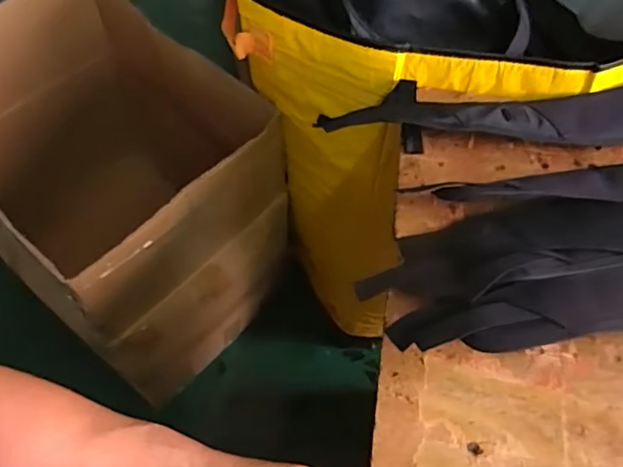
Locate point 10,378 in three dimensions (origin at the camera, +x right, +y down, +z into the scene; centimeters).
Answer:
(-20.6, 9.9, 37.1)

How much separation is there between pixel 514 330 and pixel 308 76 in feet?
1.405

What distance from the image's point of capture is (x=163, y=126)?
1.265 metres

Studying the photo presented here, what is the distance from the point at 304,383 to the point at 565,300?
2.602ft

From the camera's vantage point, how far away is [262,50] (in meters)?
0.736

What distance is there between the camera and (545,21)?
1.076 m

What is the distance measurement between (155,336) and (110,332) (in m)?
0.083

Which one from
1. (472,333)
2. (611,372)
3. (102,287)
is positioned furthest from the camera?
(102,287)

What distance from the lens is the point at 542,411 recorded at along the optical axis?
0.467m

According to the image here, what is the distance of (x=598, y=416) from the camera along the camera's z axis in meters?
0.467

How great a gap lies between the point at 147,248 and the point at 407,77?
394 millimetres

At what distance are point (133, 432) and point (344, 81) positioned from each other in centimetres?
48.8

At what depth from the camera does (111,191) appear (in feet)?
4.592

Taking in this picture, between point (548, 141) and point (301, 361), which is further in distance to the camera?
point (301, 361)

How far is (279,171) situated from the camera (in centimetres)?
90.5

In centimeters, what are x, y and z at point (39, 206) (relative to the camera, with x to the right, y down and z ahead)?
(-69.2, -6.7, 139.0)

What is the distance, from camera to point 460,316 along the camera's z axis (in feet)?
1.461

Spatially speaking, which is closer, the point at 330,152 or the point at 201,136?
the point at 330,152

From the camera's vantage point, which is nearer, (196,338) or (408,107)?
(408,107)

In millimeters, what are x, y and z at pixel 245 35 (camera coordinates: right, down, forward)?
(-88, -260, 737)

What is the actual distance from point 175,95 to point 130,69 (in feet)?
0.340

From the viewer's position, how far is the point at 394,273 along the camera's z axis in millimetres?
513

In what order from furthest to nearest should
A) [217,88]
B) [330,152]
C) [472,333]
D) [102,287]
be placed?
[217,88] > [330,152] > [102,287] > [472,333]
